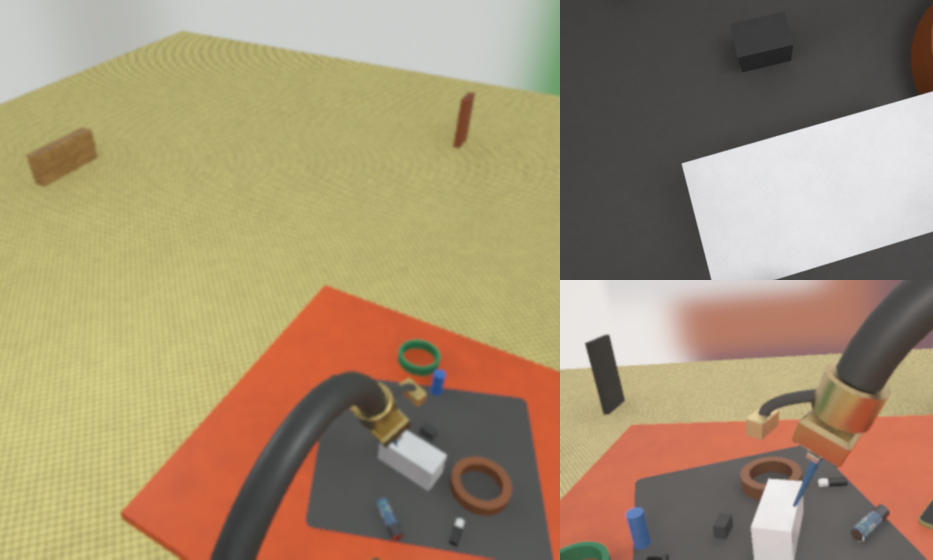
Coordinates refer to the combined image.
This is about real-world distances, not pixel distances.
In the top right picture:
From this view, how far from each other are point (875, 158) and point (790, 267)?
2.08 inches

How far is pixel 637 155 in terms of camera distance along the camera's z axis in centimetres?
18.1

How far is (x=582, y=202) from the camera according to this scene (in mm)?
181

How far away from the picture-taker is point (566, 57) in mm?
193

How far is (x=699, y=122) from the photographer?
0.18 metres

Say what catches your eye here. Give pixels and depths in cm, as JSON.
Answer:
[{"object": "block", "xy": [835, 190], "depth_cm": 11.4}]

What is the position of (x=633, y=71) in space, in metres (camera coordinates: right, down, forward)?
(-0.065, -0.040, 0.188)

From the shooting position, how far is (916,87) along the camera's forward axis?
170 mm

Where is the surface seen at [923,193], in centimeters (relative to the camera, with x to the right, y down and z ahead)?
(6.8, 2.0, 11.1)

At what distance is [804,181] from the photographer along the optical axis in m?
0.12

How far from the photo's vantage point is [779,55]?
6.65 inches

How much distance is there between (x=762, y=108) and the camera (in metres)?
0.18

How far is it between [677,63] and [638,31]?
1.22 inches
